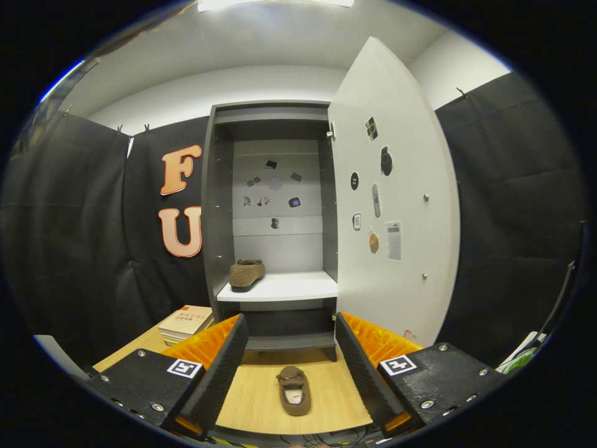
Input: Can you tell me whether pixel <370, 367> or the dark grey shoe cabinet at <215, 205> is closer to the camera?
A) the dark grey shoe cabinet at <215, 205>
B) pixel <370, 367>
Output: B)
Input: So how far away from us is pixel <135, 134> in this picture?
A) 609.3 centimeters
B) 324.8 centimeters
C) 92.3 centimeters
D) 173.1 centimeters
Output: C)
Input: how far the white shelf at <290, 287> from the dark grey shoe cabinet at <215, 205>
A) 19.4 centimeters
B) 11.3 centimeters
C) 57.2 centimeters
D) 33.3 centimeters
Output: D)
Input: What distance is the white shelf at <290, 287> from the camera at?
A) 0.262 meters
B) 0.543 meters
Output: B)
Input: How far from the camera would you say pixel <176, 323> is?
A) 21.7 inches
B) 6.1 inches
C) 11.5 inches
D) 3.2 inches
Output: A)
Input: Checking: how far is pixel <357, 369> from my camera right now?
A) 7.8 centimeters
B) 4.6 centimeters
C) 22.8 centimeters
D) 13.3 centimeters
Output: A)
